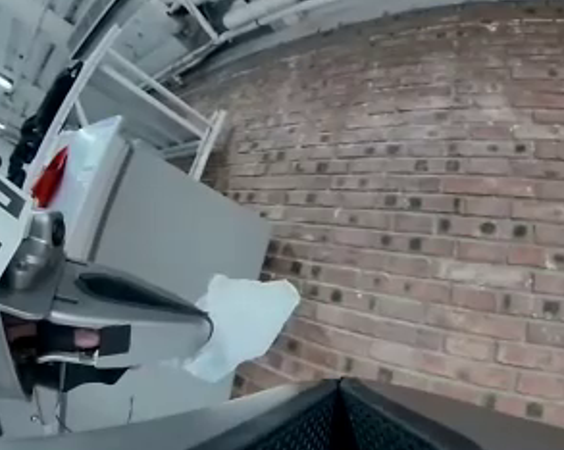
1. Pixel (x=137, y=131) — depth? [inches] Digits only.
54.5
2. Pixel (x=403, y=393) — depth? [inches] Digits only.
3.5
3. Pixel (x=551, y=397) — depth? [inches] Digits only.
15.3
4. Pixel (x=468, y=212) — depth? [inches] Digits only.
24.8
5. Pixel (x=368, y=325) — depth? [inches] Digits only.
27.6
6. Pixel (x=93, y=133) — depth? [inches] Digits only.
22.0
7. how far away is pixel (x=110, y=341) from the camera in this shot
[inches] Digits only.
6.1
